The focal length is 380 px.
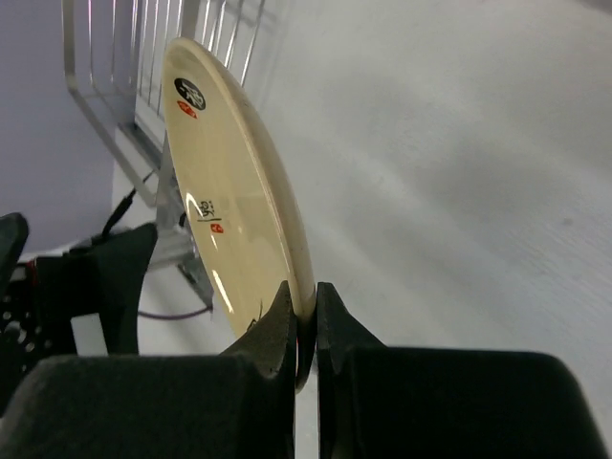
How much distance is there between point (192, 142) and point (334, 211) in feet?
0.671

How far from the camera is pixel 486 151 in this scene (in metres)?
0.263

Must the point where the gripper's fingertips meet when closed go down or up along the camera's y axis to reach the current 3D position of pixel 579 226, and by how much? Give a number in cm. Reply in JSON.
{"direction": "up", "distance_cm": 2.7}

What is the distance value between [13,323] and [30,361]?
1.07 inches

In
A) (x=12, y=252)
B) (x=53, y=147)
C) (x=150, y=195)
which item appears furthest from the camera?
(x=53, y=147)

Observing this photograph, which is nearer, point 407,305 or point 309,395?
point 407,305

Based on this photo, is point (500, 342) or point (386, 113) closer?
point (500, 342)

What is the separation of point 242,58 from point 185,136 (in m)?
0.275

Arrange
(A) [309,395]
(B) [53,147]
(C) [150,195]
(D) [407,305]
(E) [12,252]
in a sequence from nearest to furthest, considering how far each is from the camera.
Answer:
(E) [12,252]
(D) [407,305]
(A) [309,395]
(C) [150,195]
(B) [53,147]

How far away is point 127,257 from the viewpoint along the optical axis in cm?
28.8

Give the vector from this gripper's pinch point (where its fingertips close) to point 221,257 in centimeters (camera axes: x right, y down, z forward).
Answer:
(-4.8, -0.9, 6.1)

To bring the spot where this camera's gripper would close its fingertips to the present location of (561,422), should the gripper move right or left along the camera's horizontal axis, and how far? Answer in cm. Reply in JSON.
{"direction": "right", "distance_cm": 2.3}

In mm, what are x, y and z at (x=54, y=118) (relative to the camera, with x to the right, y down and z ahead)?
(-441, -197, 642)

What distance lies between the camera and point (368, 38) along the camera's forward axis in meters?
0.309

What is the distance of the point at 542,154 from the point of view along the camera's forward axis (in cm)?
23.9

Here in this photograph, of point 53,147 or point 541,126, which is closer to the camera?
point 541,126

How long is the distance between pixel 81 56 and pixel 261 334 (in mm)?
700

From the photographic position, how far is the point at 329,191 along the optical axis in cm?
37.6

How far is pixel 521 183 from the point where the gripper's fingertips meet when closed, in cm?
18.5

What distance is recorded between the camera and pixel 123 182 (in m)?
0.755

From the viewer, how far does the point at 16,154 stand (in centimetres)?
64.1

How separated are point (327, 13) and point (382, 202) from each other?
17.5 cm

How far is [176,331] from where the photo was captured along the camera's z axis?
0.734m

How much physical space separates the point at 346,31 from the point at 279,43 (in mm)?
87

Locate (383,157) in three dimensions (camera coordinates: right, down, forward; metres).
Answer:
(0.063, -0.064, 0.323)

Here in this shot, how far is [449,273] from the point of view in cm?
30.2

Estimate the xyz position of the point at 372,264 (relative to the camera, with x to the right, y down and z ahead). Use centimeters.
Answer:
(5.8, 3.1, 35.7)
